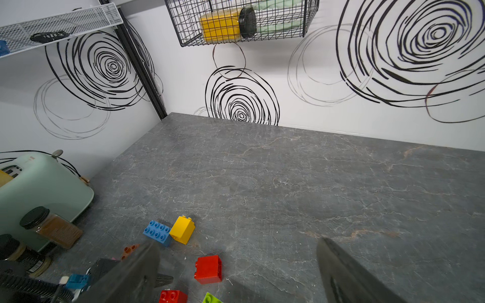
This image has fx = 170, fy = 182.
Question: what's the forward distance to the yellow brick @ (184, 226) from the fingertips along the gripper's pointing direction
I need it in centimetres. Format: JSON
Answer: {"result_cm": 19.2}

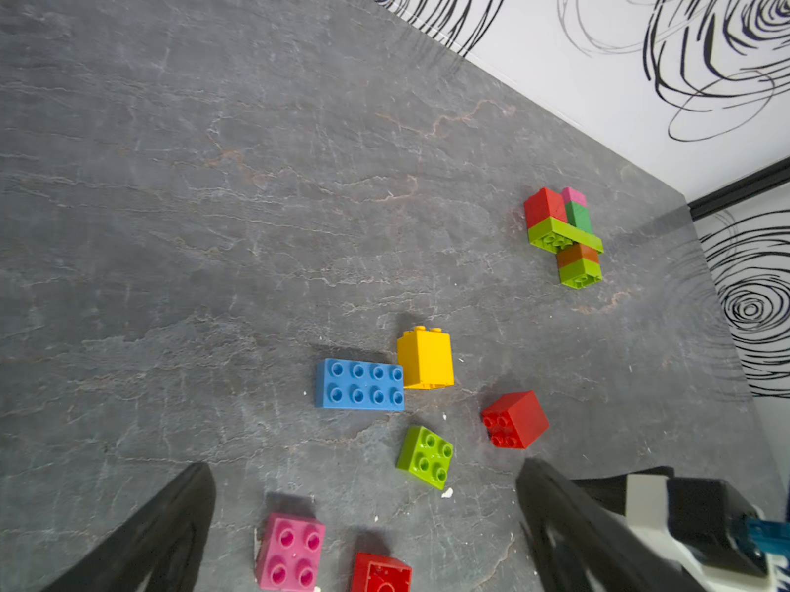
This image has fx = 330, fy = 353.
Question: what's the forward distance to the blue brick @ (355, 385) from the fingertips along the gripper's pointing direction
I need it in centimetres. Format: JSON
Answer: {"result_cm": 12.1}

